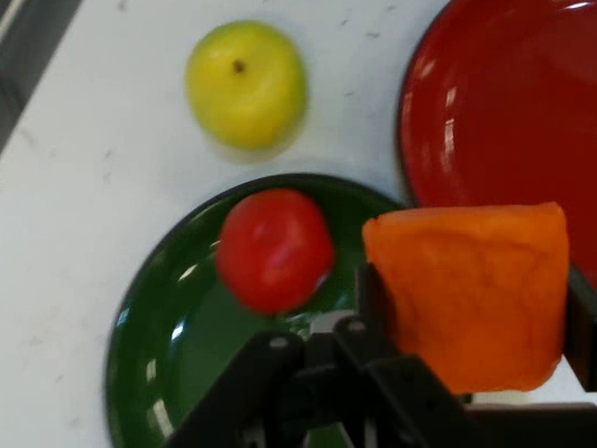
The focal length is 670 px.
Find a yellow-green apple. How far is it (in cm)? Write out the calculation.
Position in the image: (245, 83)
Edge pixels: (246, 20), (246, 149)
Apparent size = 149 − 20 = 129 px
Physical size ≈ 8.4 cm
Distance from the camera = focal length × physical size ÷ apparent size = 670 × 8.4 ÷ 129 = 43.6 cm
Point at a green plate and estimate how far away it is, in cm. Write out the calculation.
Position in the image: (166, 360)
Edge pixels: (105, 380), (371, 189)
Apparent size = √((371 − 105)² + (380 − 189)²) = 327 px
Physical size ≈ 20.0 cm
Distance from the camera = focal length × physical size ÷ apparent size = 670 × 20.0 ÷ 327 = 41.0 cm
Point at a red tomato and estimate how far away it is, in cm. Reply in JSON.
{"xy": [275, 250], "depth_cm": 38.3}
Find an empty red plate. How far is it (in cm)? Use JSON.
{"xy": [566, 104], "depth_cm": 43.3}
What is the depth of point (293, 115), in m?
0.436
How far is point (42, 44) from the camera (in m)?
0.585
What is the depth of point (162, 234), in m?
0.472
